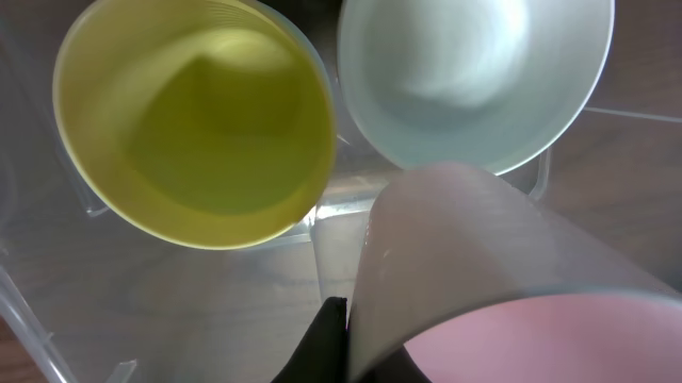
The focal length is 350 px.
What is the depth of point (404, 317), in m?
0.065
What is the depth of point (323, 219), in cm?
25.4
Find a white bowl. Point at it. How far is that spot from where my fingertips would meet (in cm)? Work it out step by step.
Where the fingertips would meet: pixel (340, 314), depth: about 9.5 cm
White bowl: pixel (470, 73), depth: about 20.2 cm
Ahead = object depth - fingertip depth = 20.2 - 9.5 = 10.7 cm
Right of the fingertips: about 7.5 cm
Down from the fingertips: about -10.3 cm
Total distance = sqrt(ahead^2 + right^2 + down^2) = sqrt(10.7^2 + 7.5^2 + (-10.3)^2) = 16.6 cm
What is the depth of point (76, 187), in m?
0.231
